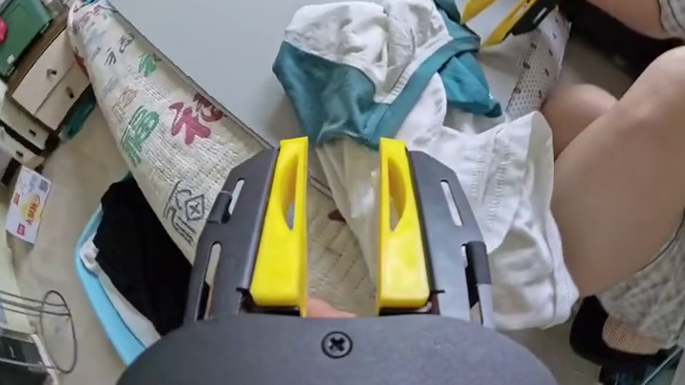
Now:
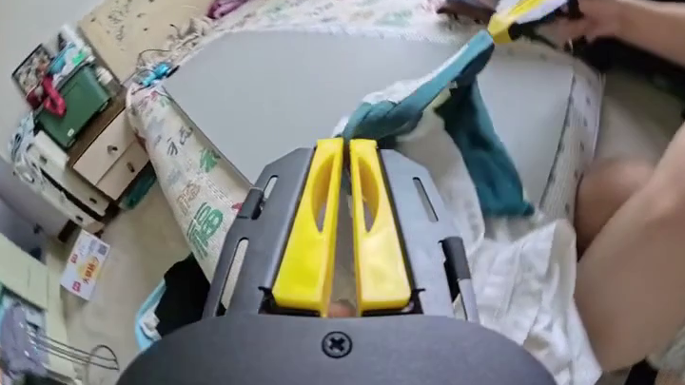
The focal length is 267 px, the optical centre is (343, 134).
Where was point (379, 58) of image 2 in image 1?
out of view
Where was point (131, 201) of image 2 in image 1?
[71, 130]
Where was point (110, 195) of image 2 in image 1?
[49, 125]
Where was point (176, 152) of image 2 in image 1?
[114, 61]
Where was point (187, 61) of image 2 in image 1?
out of view
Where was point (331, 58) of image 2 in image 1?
out of view
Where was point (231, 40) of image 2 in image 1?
out of view
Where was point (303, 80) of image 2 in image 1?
out of view
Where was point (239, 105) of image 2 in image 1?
[187, 7]
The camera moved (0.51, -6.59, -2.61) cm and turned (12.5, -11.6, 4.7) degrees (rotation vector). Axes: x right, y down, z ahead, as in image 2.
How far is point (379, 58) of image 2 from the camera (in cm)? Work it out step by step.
Same point in image 1: out of view, so can't triangulate
Depth by eye ~ 55.6 cm
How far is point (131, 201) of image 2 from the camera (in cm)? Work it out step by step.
Same point in image 1: (71, 130)
Lens distortion: too large to triangulate
Depth by eye ~ 132.5 cm
